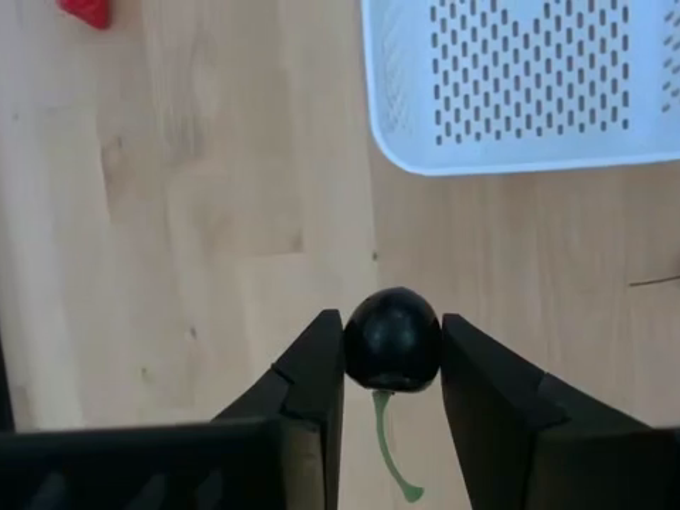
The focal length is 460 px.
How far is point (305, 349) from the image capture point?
0.283 feet

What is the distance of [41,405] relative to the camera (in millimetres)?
352

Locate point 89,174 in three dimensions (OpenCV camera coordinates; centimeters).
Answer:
(-17.0, -5.5, 32.0)

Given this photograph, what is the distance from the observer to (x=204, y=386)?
315mm

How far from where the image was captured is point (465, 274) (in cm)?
26.3

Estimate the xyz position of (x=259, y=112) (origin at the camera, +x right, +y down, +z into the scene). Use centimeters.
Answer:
(-4.9, -8.7, 28.4)

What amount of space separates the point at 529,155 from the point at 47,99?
1.040ft

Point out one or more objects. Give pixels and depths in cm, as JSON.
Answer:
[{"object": "dark round berry", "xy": [391, 337], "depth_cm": 9.6}]

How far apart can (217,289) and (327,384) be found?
245 mm

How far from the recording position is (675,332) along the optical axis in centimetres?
23.7

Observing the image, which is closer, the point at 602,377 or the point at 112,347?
the point at 602,377

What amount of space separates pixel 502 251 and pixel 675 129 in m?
0.100

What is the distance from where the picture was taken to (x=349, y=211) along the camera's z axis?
276mm

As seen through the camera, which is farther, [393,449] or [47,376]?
[47,376]

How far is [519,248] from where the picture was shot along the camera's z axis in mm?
254

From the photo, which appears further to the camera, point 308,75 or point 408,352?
point 308,75

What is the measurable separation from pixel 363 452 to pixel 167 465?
10.94 inches

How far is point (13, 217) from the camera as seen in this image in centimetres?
34.0
